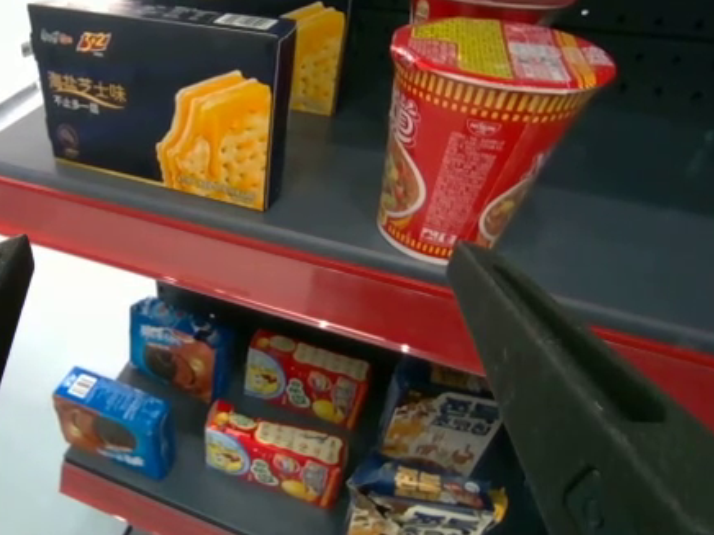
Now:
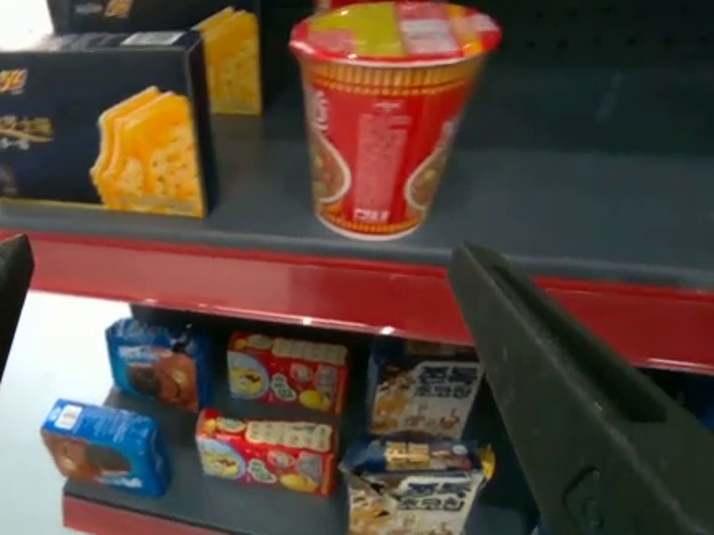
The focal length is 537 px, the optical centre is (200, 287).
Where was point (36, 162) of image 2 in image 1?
[103, 129]
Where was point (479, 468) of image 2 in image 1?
[489, 510]
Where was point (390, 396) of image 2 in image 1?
[406, 421]
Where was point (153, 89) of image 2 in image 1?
[236, 73]
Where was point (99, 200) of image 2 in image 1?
[159, 176]
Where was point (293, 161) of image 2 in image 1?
[360, 168]
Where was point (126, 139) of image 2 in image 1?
[200, 120]
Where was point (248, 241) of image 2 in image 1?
[305, 243]
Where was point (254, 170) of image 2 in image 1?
[319, 172]
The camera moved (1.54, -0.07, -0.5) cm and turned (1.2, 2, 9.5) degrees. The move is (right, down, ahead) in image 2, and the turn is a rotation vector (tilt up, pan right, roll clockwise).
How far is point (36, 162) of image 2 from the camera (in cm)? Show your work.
In image 1: (103, 129)
Lens distortion: small
With the camera's turn undone = (103, 129) rotated by (-1.2, -2, -9.5) degrees = (60, 160)
Parallax in x = 60 − 36 = 24 px
Pixels from centre = 60 − 200 = -140 px
Depth = (focal length × move right − pixels from centre × move ahead) / parallax = (537 × 1.54 − (-140) × (-0.5)) / 24 = (826.98 − 70) / 24 = 756.98 / 24 = 31.5 cm
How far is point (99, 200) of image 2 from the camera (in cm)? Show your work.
In image 1: (159, 176)
Lens distortion: small
With the camera's turn undone = (159, 176) rotated by (-1.2, -2, -9.5) degrees = (124, 197)
Parallax in x = 124 − 99 = 25 px
Pixels from centre = 124 − 200 = -76 px
Depth = (focal length × move right − pixels from centre × move ahead) / parallax = (537 × 1.54 − (-76) × (-0.5)) / 25 = (826.98 − 38) / 25 = 788.98 / 25 = 31.6 cm
